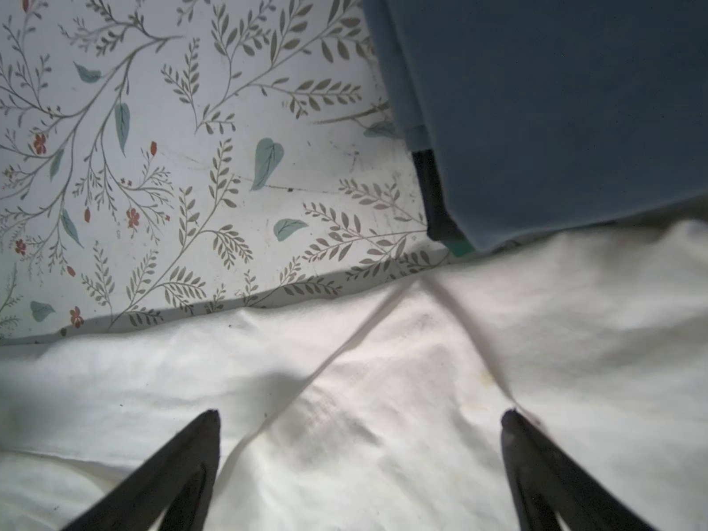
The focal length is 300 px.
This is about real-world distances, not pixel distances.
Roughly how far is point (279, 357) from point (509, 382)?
0.435 ft

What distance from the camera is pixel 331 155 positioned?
0.165 metres

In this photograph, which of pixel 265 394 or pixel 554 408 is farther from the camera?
pixel 265 394

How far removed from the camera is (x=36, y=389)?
11.07 inches

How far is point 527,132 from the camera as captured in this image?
0.242 ft

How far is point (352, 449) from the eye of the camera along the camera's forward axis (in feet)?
0.596

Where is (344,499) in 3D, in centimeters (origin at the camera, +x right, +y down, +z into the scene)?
(-0.6, 13.6, 18.8)

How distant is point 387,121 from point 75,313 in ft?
0.950

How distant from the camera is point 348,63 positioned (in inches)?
6.11

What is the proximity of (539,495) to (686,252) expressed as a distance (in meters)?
0.100

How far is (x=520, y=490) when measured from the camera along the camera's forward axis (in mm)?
86

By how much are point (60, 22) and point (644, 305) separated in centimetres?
38.8

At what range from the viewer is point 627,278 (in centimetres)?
12.3

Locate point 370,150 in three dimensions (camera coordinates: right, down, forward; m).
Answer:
(0.009, -0.058, 0.158)

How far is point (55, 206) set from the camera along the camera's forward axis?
245mm

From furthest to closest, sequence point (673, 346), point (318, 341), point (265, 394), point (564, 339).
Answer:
point (265, 394) > point (318, 341) > point (564, 339) > point (673, 346)

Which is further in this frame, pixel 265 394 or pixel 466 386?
pixel 265 394

